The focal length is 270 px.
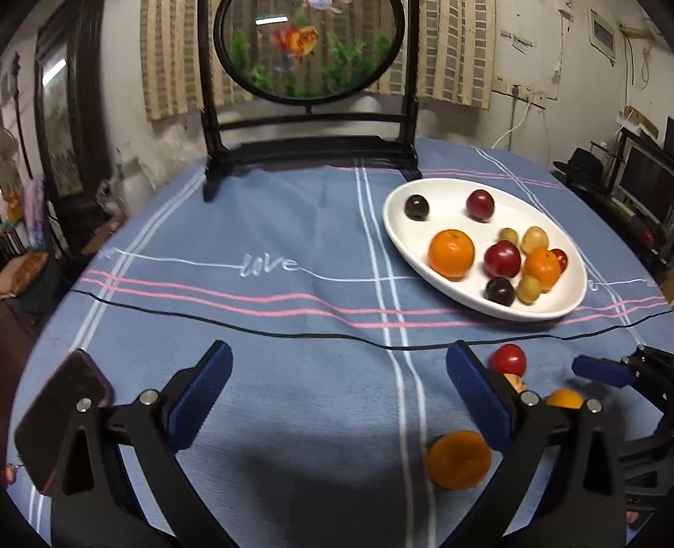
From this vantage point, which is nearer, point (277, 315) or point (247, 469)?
point (247, 469)

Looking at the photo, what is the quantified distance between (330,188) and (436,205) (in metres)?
0.154

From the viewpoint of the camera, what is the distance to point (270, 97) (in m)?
0.347

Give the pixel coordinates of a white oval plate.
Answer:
[397, 227]

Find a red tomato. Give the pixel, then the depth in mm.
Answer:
(508, 360), 154 mm

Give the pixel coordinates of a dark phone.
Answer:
(62, 420)

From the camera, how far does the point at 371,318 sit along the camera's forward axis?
212mm

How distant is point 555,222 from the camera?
12.36 inches

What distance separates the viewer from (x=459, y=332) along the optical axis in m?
0.195

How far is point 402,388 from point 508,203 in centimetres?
31.5

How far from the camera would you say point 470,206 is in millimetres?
305

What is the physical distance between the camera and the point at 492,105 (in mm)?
839

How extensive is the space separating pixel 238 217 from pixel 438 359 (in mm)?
287

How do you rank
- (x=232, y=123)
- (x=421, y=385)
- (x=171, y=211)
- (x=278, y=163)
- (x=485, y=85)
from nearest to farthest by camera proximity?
(x=421, y=385) < (x=171, y=211) < (x=232, y=123) < (x=278, y=163) < (x=485, y=85)

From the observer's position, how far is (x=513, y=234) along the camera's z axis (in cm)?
25.4

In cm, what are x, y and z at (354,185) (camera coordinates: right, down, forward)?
(2.8, -13.7, 39.4)

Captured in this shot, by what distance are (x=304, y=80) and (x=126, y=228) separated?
353mm

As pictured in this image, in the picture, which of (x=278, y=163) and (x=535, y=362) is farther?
(x=278, y=163)

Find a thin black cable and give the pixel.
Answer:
(251,331)

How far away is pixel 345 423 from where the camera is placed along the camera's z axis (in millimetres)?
151

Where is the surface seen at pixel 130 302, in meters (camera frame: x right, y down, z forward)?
(-0.212, 0.031, 0.212)
